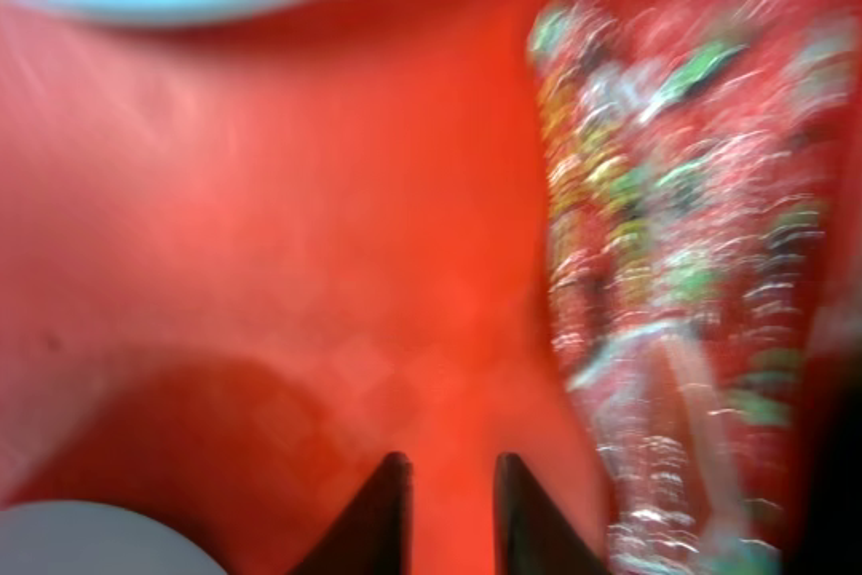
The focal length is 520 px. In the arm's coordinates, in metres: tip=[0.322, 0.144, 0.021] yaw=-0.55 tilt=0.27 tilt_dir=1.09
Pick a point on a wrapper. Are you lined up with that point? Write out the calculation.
Wrapper: pixel (680, 320)
Where the gripper would land: (454, 411)
Error right in the picture ≈ 0.050 m
Error up in the picture ≈ 0.024 m
Picture right, in the arm's axes = (cos(yaw), sin(yaw)) = (cos(-0.55), sin(-0.55)) = (0.853, -0.523)
Picture up, in the arm's axes = (-sin(yaw), cos(yaw)) = (0.523, 0.853)
Move = error right · picture right + error up · picture up = 0.050 · (0.853, -0.523) + 0.024 · (0.523, 0.853) = (0.055, -0.006) m
Goal = tip + move = (0.322, 0.144) + (0.055, -0.006) = (0.377, 0.138) m
Distance to move = √(0.055² + (-0.006)²) = 0.055 m
Lined up (within 0.02 m)? 0.055 ≥ 0.02, so no
